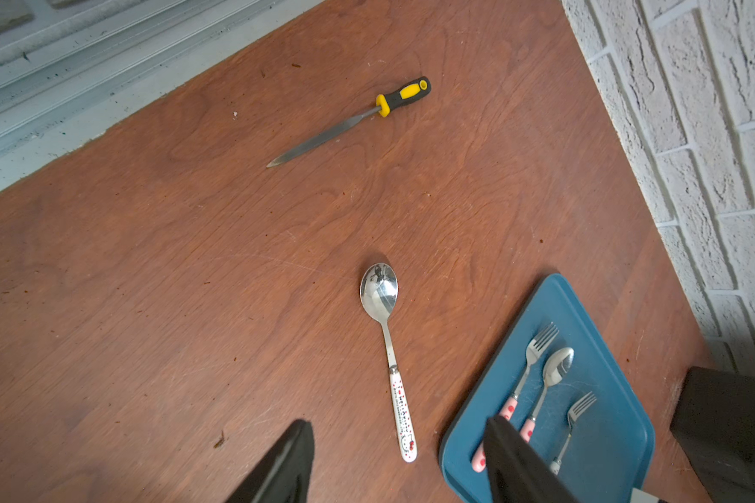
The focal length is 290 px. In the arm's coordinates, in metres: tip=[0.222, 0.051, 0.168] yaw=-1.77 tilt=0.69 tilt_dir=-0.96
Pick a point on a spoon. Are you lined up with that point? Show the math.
Spoon: pixel (380, 287)
Spot straight below the gripper: (305, 328)
Gap right in the picture ≈ 0.061 m
Gap up in the picture ≈ 0.031 m
Picture right, in the arm's axes = (cos(yaw), sin(yaw)) = (cos(-1.77), sin(-1.77)) = (-0.198, -0.980)
Picture up, in the arm's axes = (-sin(yaw), cos(yaw)) = (0.980, -0.198)
Move = gap right · picture right + gap up · picture up = 0.061 · (-0.198, -0.980) + 0.031 · (0.980, -0.198) = (0.018, -0.066) m
Target = tip + move = (0.222, 0.051) + (0.018, -0.066) = (0.240, -0.015) m
Length of the move = √(0.018² + (-0.066)²) = 0.068 m
Lined up (within 0.02 m)? 0.068 ≥ 0.02, so no
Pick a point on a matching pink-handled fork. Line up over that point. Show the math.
Matching pink-handled fork: pixel (540, 342)
Spot straight below the gripper: (305, 328)
Gap right in the picture ≈ 0.285 m
Gap up in the picture ≈ -0.043 m
Picture right, in the arm's axes = (cos(yaw), sin(yaw)) = (cos(-1.77), sin(-1.77)) = (-0.198, -0.980)
Picture up, in the arm's axes = (-sin(yaw), cos(yaw)) = (0.980, -0.198)
Move = gap right · picture right + gap up · picture up = 0.285 · (-0.198, -0.980) + (-0.043) · (0.980, -0.198) = (-0.099, -0.271) m
Target = tip + move = (0.222, 0.051) + (-0.099, -0.271) = (0.123, -0.220) m
Length of the move = √((-0.099)² + (-0.271)²) = 0.289 m
Lined up already (within 0.02 m)? 0.289 ≥ 0.02, so no
